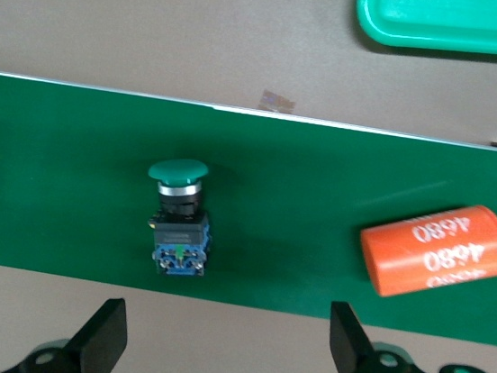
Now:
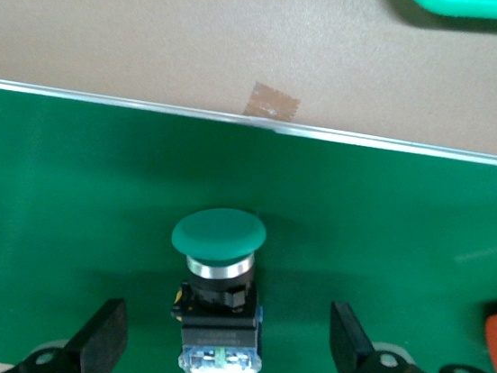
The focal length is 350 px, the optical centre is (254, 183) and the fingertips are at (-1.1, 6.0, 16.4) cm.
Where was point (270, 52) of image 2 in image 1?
[274, 69]
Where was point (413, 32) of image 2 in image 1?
[373, 56]
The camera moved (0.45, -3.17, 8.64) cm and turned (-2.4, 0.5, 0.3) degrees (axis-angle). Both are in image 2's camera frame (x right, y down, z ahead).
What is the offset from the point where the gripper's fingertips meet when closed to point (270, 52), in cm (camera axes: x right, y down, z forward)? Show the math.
In image 1: (274, 69)
Lens distortion: small
With the camera's turn undone = (274, 69) rotated by (2.4, -0.5, -0.3) degrees = (271, 53)
Shift in x = 271 - 270 = 1 px, too small to triangulate
Depth by eye ≈ 20.4 cm
Right of the camera = (x - centre x) * depth / focal length = (270 - 254) * 20.4 / 350 = 0.9 cm
Down from the camera = (y - centre y) * depth / focal length = (52 - 183) * 20.4 / 350 = -7.6 cm
Offset = (right, down, depth) - fingertips = (0.9, -7.6, 20.4) - (-1.1, 6.0, 16.4) = (2.0, -13.6, 4.0) cm
Would the fingertips close on that exact spot? no
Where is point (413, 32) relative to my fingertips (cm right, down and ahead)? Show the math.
In image 1: (373, 56)
Lens distortion: small
With the camera's turn undone = (373, 56) rotated by (2.4, -0.5, -0.3) degrees = (371, 39)
Shift in x = 371 - 413 = -42 px
Pixels from centre = 371 - 254 = 117 px
Depth = (focal length * move right - pixels from centre * move ahead) / shift = (350 * 0.45 - 117 * 8.64) / (-42) = (157.5 - 1010.88) / (-42) = -853.38 / (-42) = 20.3 cm
Right of the camera ≈ 9.4 cm
Down from the camera ≈ -8.8 cm
Offset = (right, down, depth) - fingertips = (9.4, -8.8, 20.3) - (-1.1, 6.0, 16.4) = (10.5, -14.8, 3.9) cm
Would the fingertips close on that exact spot? no
